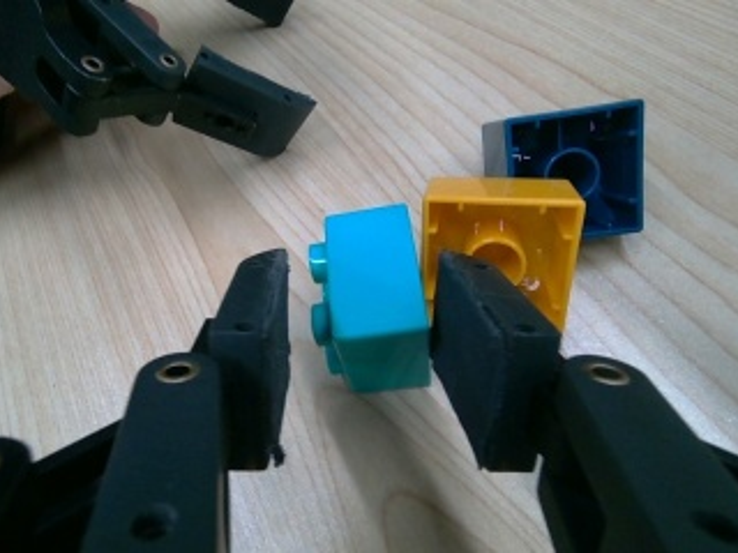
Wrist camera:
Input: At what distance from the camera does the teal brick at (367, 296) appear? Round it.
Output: about 10 centimetres
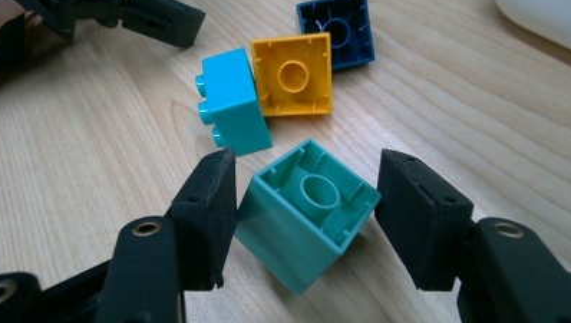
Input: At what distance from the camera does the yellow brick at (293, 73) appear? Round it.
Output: about 13 centimetres
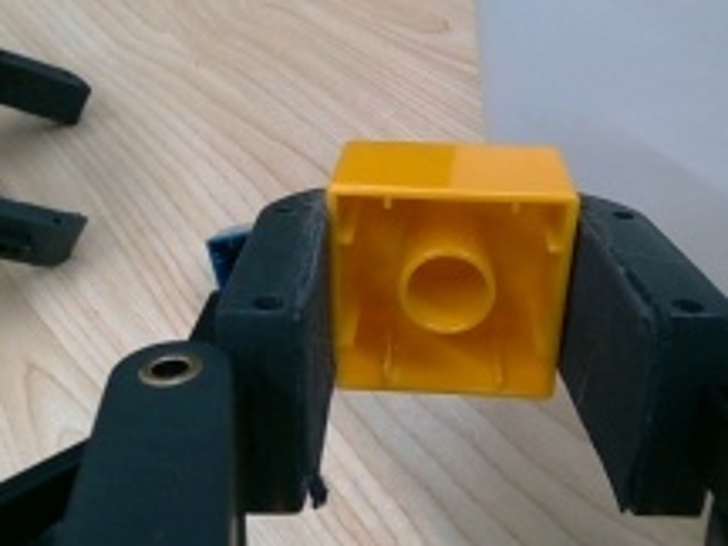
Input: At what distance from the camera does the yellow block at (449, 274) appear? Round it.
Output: about 10 centimetres
